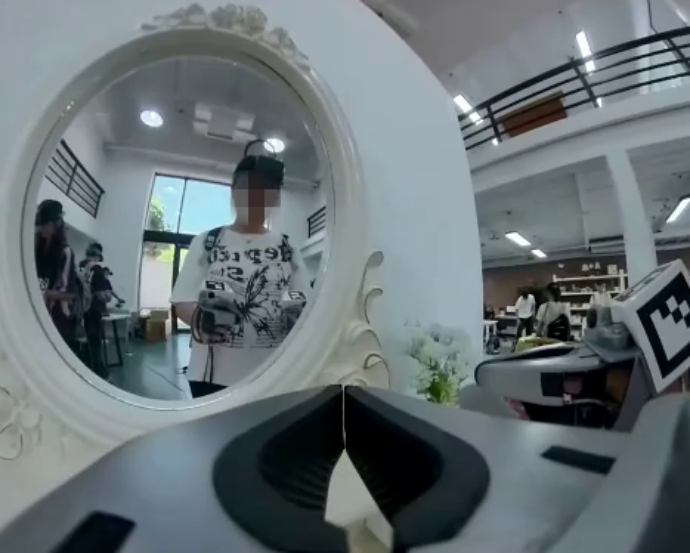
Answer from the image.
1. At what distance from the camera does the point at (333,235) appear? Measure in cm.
34.3 cm
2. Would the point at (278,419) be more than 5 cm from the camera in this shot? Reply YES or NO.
YES
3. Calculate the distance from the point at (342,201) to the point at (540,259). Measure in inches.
231.3 in
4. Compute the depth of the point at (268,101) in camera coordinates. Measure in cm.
30.5 cm
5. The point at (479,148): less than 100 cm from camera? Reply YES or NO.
NO
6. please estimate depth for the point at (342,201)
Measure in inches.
13.6 in
